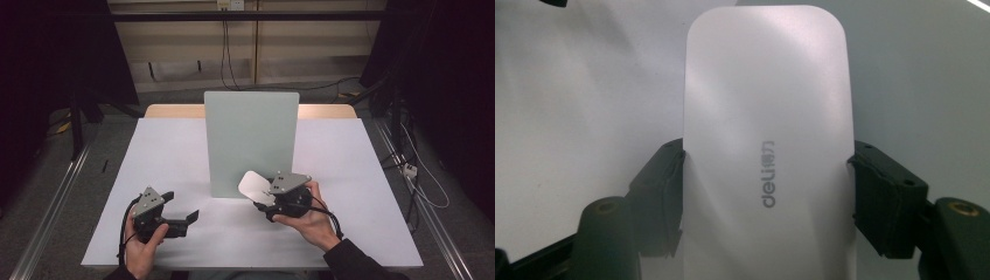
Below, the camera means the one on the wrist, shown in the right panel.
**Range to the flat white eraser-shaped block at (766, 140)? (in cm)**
About 8.8 cm

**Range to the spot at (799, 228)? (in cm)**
About 8.4 cm

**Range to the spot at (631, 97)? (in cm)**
About 21.2 cm

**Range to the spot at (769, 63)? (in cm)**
About 9.1 cm

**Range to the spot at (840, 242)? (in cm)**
About 8.3 cm

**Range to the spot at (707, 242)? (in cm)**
About 8.5 cm

